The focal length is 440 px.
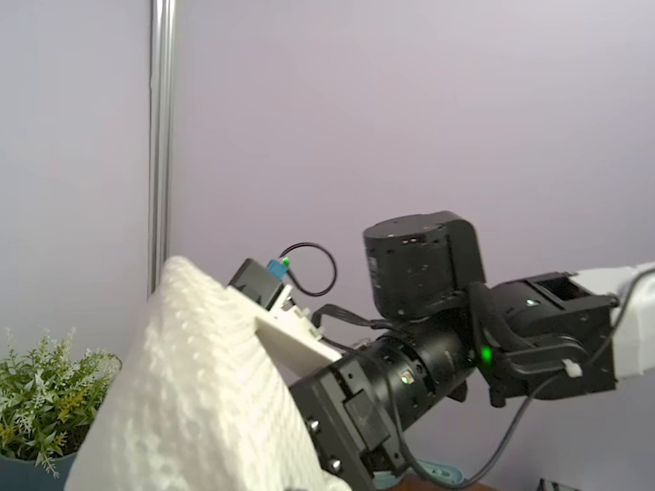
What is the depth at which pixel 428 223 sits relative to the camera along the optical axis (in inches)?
11.70

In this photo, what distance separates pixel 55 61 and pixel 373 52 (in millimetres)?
419

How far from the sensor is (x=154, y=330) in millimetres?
95

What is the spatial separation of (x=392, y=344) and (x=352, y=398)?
5.5 cm

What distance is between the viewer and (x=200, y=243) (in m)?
0.76

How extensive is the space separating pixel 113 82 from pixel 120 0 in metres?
0.11

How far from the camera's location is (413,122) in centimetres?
62.8

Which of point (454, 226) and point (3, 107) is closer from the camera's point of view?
point (454, 226)

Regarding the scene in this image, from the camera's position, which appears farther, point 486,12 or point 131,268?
point 131,268

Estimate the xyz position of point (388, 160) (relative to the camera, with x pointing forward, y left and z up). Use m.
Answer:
(0.648, -0.081, 0.112)

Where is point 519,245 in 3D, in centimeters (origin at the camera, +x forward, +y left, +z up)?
(63.0, -25.0, -0.2)

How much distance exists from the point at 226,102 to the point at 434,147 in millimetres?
323

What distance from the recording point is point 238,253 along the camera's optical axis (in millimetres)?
743

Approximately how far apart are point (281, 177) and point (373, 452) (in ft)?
1.67

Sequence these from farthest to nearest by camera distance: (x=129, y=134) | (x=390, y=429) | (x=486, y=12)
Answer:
(x=129, y=134), (x=486, y=12), (x=390, y=429)

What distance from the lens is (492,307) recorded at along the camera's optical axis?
29.3cm

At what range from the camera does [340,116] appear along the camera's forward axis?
651 mm

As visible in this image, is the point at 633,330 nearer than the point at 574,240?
Yes

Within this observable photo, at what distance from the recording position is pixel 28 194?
522 mm

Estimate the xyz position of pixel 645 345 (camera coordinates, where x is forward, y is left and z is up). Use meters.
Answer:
(0.293, -0.188, -0.057)

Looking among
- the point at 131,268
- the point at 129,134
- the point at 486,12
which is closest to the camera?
the point at 486,12

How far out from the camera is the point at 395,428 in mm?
247

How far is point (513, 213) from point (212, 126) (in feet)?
1.51
